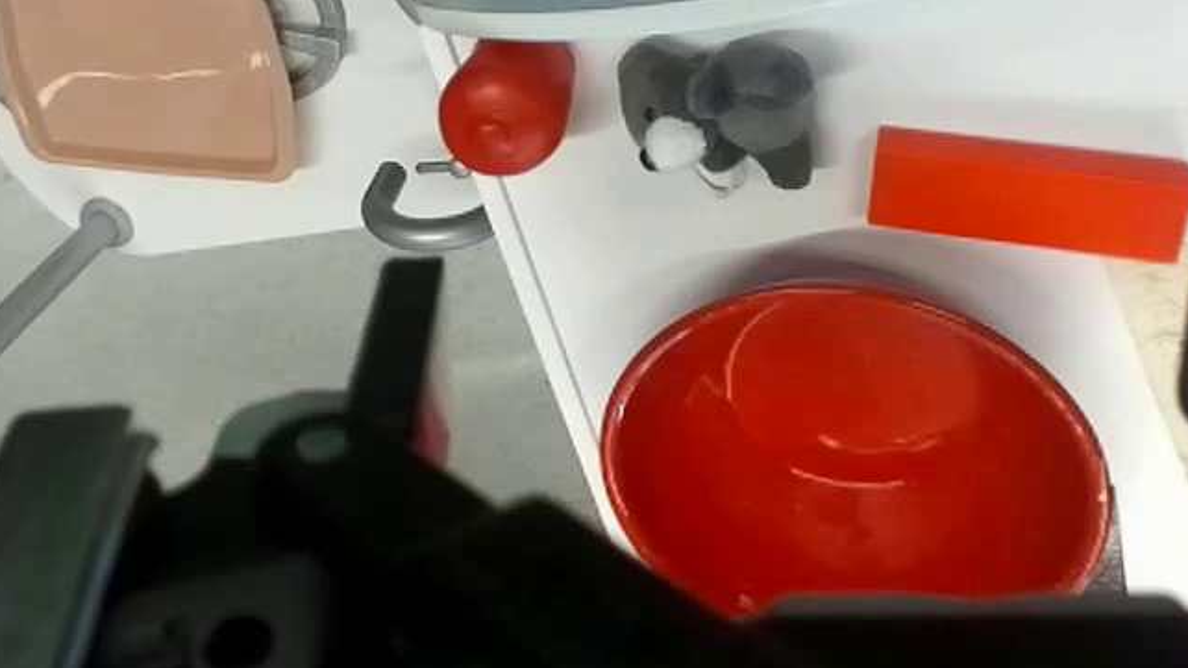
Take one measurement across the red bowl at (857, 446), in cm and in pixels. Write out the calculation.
Actual size ~ 15.4 cm
Edge pixels: (601, 460), (1090, 428)
Size in the image = sqrt((1090 - 601)**2 + (460 - 428)**2) = 490 px
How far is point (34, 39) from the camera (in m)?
0.96
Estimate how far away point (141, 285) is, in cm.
172.9
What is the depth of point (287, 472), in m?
0.11
